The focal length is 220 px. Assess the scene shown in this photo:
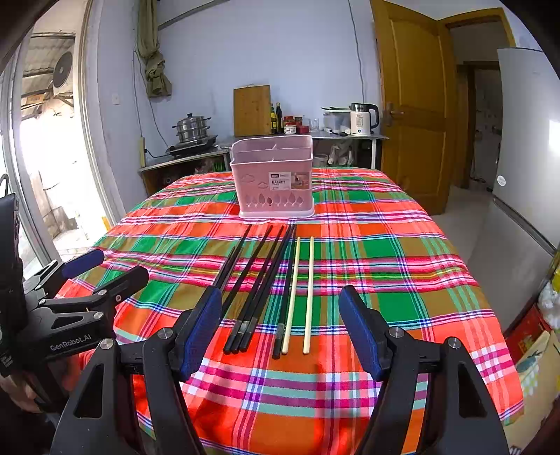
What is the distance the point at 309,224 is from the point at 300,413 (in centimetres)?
29.5

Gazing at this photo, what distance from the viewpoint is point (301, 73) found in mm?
1421

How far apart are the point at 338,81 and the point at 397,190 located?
1570 mm

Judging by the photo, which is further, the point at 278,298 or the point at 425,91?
the point at 425,91

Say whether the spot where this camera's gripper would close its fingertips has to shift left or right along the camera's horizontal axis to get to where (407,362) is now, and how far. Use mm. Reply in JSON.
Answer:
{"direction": "right", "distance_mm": 45}

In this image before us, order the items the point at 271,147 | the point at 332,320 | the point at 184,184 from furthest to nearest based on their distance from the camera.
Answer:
1. the point at 184,184
2. the point at 271,147
3. the point at 332,320

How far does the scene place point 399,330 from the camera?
73 mm

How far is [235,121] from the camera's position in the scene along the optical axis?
161.7 centimetres

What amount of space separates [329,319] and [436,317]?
0.405 ft

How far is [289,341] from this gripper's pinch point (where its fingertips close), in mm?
90

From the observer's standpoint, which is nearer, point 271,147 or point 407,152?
point 271,147

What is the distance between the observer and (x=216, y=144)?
152.5 cm

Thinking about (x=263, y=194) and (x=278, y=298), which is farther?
(x=263, y=194)

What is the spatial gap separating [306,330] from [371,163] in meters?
1.516

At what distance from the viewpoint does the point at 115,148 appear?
1.059m

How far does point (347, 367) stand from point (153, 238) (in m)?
0.397

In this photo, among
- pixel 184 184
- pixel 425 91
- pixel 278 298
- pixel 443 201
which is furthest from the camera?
pixel 443 201

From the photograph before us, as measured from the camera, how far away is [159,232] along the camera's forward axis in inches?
15.62

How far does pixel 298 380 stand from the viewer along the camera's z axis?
153mm

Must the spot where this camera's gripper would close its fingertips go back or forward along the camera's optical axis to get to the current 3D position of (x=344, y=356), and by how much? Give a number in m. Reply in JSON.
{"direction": "forward", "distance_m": 0.037}

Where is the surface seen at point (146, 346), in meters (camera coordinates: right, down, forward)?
(-0.050, 0.043, 0.063)

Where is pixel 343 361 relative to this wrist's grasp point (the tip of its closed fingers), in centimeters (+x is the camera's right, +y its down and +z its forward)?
(5.7, 7.6, 3.4)

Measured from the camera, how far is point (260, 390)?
0.483 ft

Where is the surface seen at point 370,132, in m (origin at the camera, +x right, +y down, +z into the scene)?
(0.642, -0.718, 1.283)

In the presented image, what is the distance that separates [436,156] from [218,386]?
6.848 feet

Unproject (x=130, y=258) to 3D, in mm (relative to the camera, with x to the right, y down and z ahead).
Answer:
(-272, 44, 326)

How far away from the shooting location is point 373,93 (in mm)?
1474
